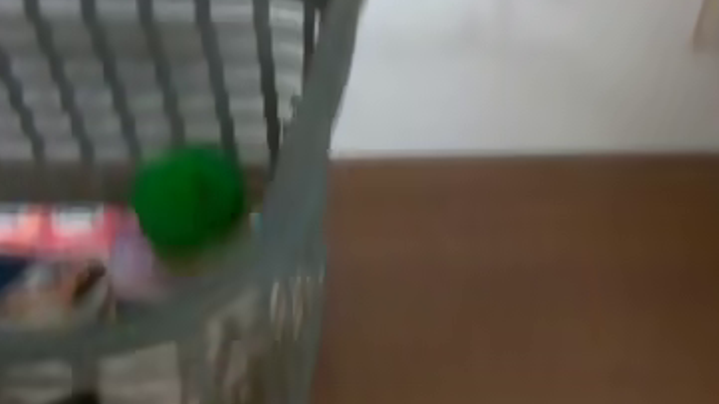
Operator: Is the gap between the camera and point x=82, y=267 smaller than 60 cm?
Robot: Yes.
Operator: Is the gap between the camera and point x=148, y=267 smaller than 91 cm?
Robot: Yes.
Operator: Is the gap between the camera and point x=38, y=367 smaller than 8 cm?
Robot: No.
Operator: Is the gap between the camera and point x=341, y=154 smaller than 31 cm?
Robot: No.
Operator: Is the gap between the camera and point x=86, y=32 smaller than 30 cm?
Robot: No.
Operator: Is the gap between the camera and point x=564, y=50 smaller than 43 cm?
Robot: No.
